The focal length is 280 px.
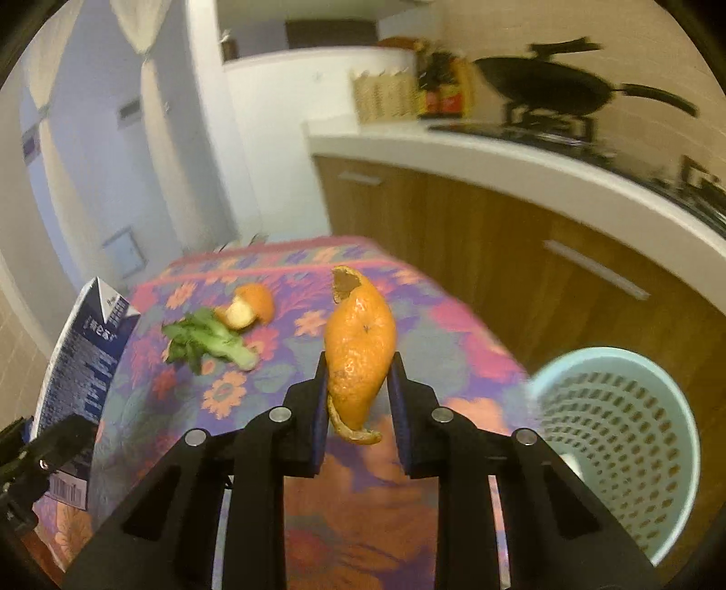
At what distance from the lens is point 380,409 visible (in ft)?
0.559

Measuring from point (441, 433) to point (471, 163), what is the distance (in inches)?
13.35

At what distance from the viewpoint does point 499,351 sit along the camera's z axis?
20.8cm

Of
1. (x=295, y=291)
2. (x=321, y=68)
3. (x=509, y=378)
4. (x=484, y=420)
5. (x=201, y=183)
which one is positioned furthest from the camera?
(x=201, y=183)

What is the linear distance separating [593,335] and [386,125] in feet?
2.119

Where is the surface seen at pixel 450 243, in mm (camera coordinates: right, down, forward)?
(146, -85, 439)

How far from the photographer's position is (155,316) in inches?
11.82

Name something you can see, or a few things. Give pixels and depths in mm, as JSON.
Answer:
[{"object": "desk", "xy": [453, 363], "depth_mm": 186}, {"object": "green leafy vegetable stalk", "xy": [206, 340], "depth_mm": 219}]

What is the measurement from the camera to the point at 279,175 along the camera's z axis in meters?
0.659

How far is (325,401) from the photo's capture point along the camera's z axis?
0.284 feet

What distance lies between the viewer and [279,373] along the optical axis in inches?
8.14

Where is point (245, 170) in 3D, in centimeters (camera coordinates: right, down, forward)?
(-28.6, -30.6, 59.7)

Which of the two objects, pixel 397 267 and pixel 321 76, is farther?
pixel 321 76

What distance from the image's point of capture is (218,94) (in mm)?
457

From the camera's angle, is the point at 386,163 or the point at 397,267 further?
the point at 386,163

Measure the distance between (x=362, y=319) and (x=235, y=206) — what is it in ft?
2.123

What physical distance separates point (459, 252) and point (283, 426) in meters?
0.418

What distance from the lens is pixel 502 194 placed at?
0.307 m
